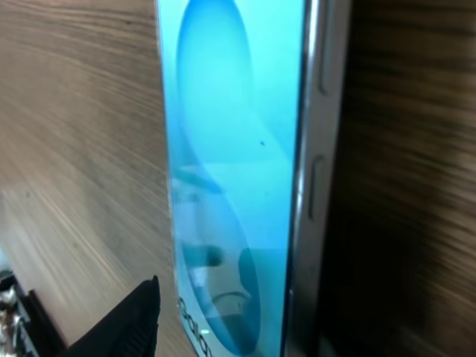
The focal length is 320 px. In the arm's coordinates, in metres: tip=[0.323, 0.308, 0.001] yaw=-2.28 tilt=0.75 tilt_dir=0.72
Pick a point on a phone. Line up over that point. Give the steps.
Phone: pixel (252, 51)
Going straight down, the gripper lands at: (223, 295)
Error right in the picture ≈ 0.013 m
Error up in the picture ≈ 0.066 m
Picture right, in the arm's axes = (cos(yaw), sin(yaw)) = (cos(-2.28), sin(-2.28)) = (-0.651, -0.759)
Picture up, in the arm's axes = (-sin(yaw), cos(yaw)) = (0.759, -0.651)
Move = error right × picture right + error up × picture up = 0.013 × (-0.651, -0.759) + 0.066 × (0.759, -0.651) = (0.042, -0.053) m
Target = tip + move = (0.323, 0.308) + (0.042, -0.053) = (0.365, 0.255) m
Length of the move = √(0.042² + (-0.053)²) = 0.068 m
Lined up before the move (within 0.02 m)? 0.068 ≥ 0.02, so no
